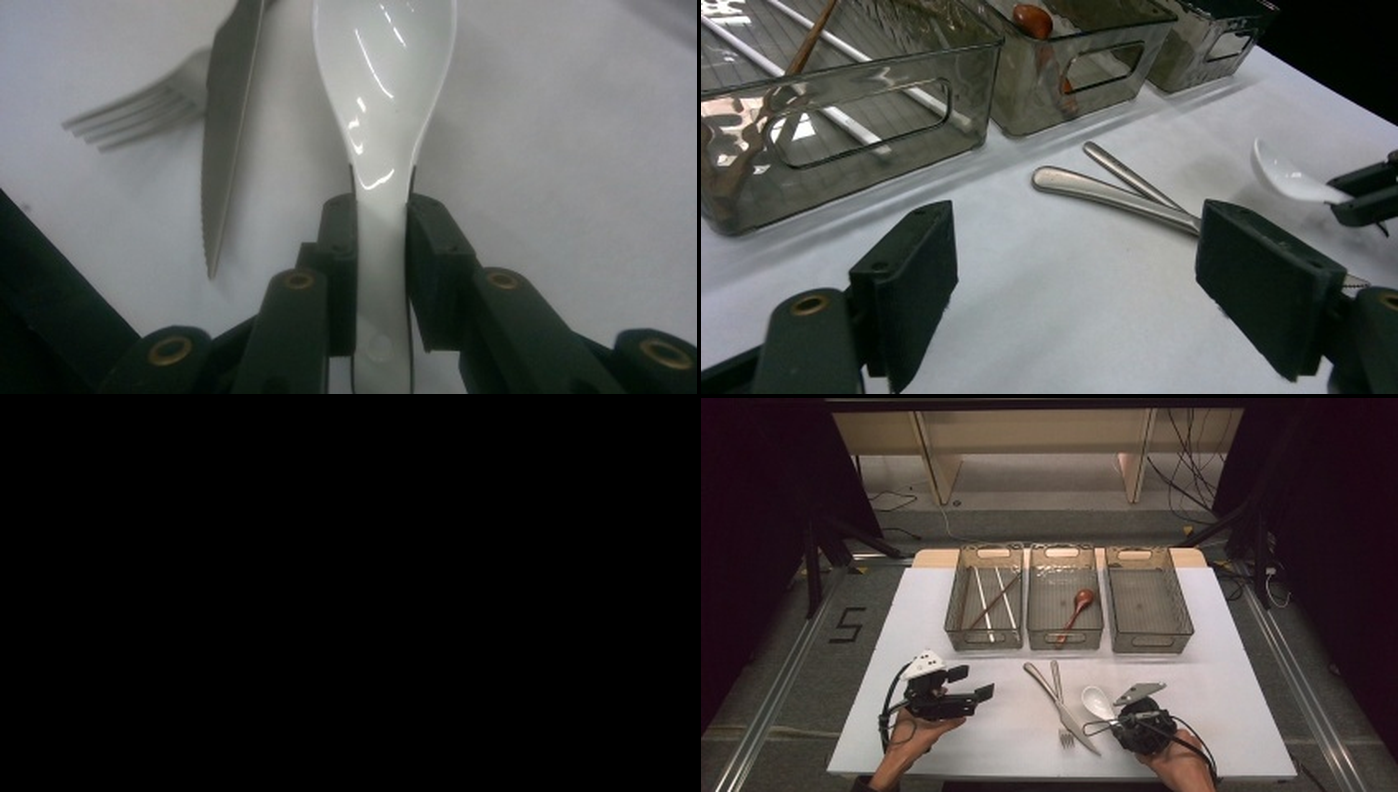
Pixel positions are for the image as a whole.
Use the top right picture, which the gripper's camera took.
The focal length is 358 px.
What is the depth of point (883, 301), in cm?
6.3
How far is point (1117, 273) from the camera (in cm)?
20.5
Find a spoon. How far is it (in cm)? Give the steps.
Location: (1287, 175)
Edge pixels: (1252, 153), (1328, 203)
Size in the image = sqrt((1328 - 1252)^2 + (203 - 153)^2) = 91 px
True size ≈ 6.2 cm
Distance = focal length * true size / size in the image = 358 * 6.2 / 91 = 24.4 cm
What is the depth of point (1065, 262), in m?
0.202
